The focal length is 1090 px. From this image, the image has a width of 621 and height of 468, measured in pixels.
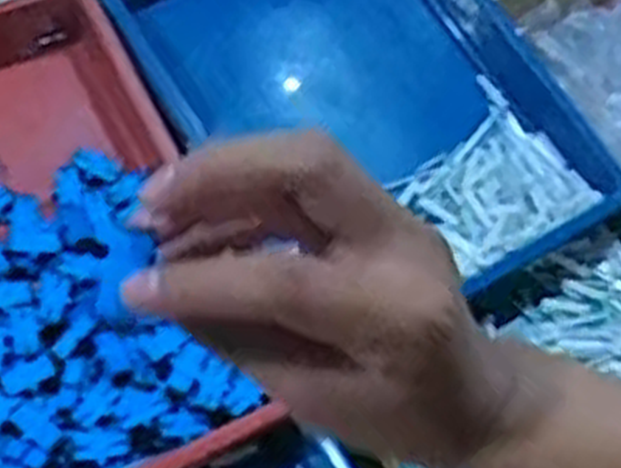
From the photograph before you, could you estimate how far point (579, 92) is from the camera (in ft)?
2.57

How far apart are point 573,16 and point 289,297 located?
0.57 m

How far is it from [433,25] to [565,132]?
11.9 cm

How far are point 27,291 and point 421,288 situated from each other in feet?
1.18

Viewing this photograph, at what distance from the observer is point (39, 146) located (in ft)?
2.28

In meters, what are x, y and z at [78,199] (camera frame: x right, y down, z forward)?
(-0.139, -0.021, 0.661)

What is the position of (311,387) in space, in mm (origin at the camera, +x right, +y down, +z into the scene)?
(0, 48, 347)

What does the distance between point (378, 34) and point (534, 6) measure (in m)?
0.14

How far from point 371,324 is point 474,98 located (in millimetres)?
446

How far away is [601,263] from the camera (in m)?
0.71

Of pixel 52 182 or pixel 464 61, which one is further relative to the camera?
pixel 464 61

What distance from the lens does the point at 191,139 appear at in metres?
0.66

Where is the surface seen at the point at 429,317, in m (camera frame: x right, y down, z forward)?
(0.035, 0.025, 0.324)

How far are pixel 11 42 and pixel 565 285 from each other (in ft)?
1.26

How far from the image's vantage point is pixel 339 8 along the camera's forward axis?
0.76 meters

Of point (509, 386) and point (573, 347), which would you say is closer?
point (509, 386)

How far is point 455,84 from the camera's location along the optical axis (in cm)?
74.6

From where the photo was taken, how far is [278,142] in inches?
12.74

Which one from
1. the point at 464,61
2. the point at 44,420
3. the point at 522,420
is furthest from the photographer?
the point at 464,61

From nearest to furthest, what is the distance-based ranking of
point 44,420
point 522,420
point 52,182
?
point 522,420
point 44,420
point 52,182

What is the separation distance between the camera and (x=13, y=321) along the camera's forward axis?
0.62m

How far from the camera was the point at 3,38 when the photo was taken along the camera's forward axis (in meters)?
0.68
